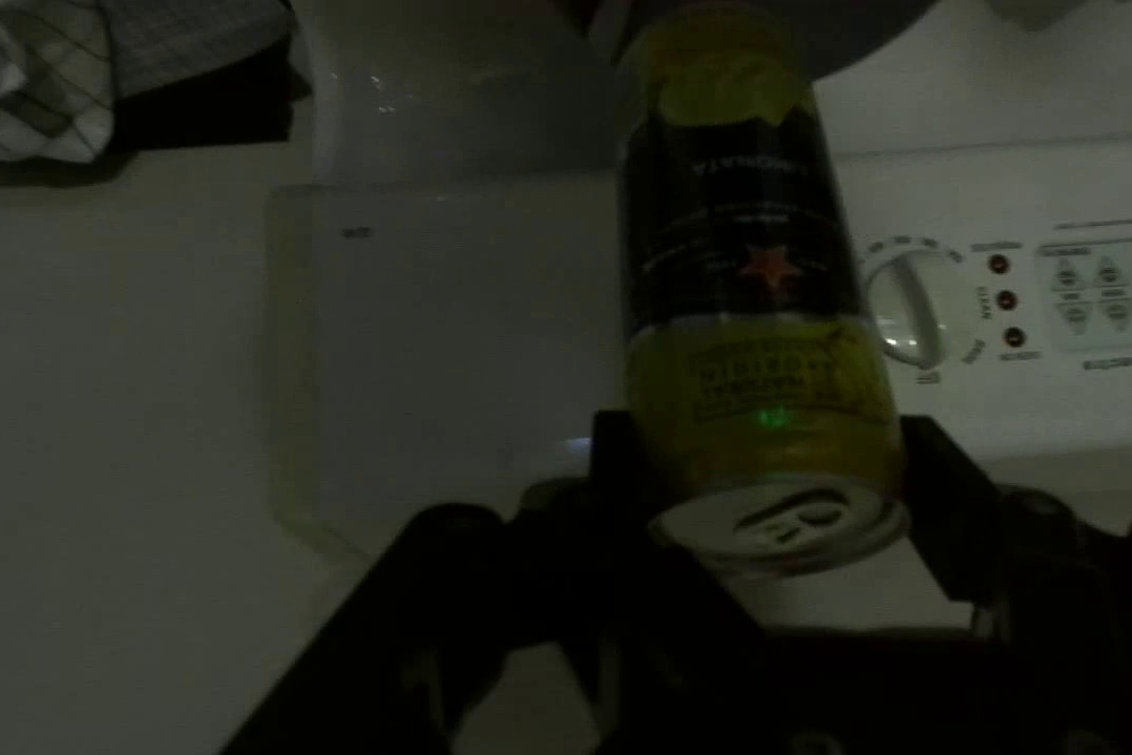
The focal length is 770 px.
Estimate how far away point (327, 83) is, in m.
0.415
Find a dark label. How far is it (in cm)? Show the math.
Position in the image: (737, 249)
Edge pixels: (623, 227), (837, 206)
Size in pixels = sqrt((837 - 623)^2 + (227 - 206)^2) = 215 px
Actual size: about 4.6 cm
Distance from the camera = focal length * actual size / size in pixels = 770 * 4.6 / 215 = 16.5 cm
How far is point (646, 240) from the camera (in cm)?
16.4
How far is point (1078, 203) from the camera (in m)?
0.365
